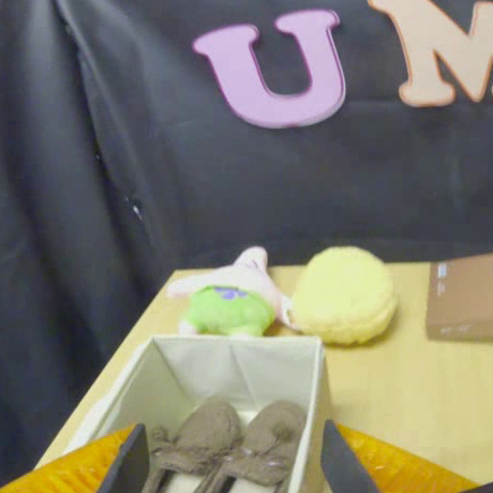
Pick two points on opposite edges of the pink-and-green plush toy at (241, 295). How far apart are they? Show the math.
True span ≈ 15.5 cm
Endpoints: (185, 313), (276, 285)
Span in pixels = sqrt((276 - 185)^2 + (313 - 285)^2) = 95 px
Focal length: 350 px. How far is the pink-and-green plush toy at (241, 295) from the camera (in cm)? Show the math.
Distance = focal length * true span / span in pixels = 350 * 15.5 / 95 = 57.1 cm
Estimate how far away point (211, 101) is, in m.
0.677
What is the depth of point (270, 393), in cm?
39.3
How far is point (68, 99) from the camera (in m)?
0.646
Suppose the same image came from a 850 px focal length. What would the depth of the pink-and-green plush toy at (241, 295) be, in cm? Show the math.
Distance = focal length * true span / span in pixels = 850 * 15.5 / 95 = 138.7 cm
